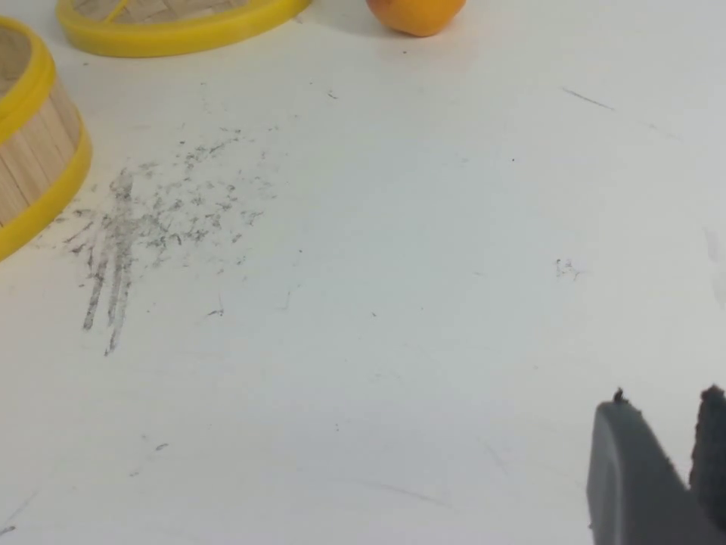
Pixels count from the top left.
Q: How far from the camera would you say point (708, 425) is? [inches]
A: 4.0 in
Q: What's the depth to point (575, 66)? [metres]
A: 0.453 m
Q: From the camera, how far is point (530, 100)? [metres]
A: 0.430 m
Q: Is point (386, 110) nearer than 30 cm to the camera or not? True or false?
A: false
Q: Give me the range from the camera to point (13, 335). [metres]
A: 0.334 m
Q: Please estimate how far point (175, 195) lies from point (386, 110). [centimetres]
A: 14.3 cm
